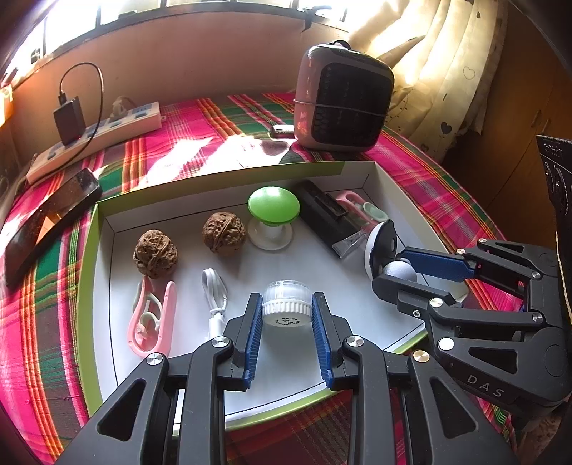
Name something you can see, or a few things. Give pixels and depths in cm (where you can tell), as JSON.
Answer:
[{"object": "green-topped stand", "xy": [273, 204], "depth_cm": 13.7}, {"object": "pink clip", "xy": [152, 318], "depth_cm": 9.9}, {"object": "white ribbed cap", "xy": [286, 304], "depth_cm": 10.5}, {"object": "black charger", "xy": [70, 121]}, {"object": "black phone", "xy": [50, 222]}, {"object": "white cable", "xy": [216, 300]}]

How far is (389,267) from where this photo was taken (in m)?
0.131

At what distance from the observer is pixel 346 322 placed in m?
0.092

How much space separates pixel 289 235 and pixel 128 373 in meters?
0.144

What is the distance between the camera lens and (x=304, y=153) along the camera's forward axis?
0.241 m

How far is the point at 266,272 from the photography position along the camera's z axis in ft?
0.471

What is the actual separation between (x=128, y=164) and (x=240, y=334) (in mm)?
231

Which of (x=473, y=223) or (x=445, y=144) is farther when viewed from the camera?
(x=445, y=144)

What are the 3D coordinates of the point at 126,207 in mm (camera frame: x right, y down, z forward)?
(-115, -26, 128)

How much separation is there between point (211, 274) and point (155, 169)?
0.149 m

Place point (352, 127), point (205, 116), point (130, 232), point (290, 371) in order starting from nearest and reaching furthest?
point (290, 371), point (130, 232), point (352, 127), point (205, 116)

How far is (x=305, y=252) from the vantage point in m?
0.157

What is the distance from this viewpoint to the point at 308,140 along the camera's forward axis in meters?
0.231

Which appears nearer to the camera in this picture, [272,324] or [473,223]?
[272,324]

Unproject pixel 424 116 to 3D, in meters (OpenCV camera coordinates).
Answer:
(0.436, -0.401, 0.507)

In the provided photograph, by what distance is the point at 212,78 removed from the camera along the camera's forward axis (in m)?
0.343

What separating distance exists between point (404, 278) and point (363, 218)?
0.186 feet

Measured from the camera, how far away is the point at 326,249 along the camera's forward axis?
0.162 m
